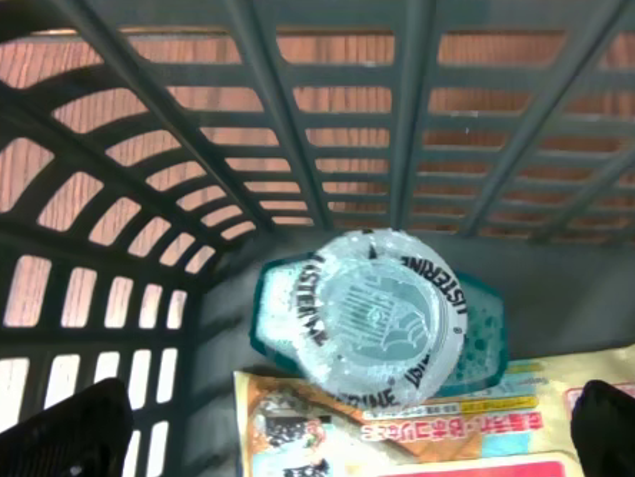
**How far away does the spot at (158,15) sit from the point where this was shot?**
Around 101 millimeters.

**For this image, is the camera closer to the spot at (158,205) or not, when compared with the spot at (97,476)? (yes/no)**
No.

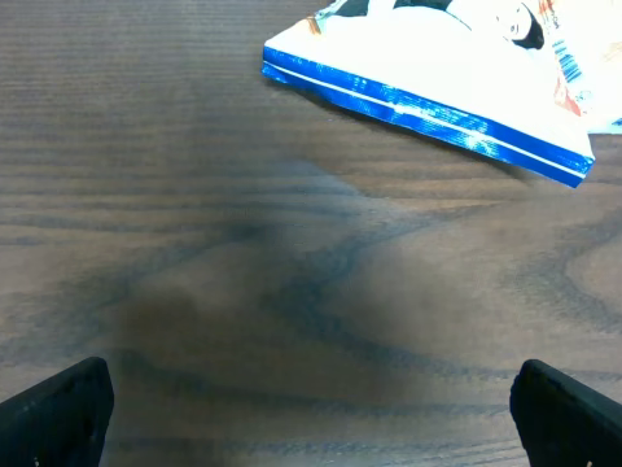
**How far away does the spot at (351,70) sit from the point where this was shot?**
Around 170 millimeters.

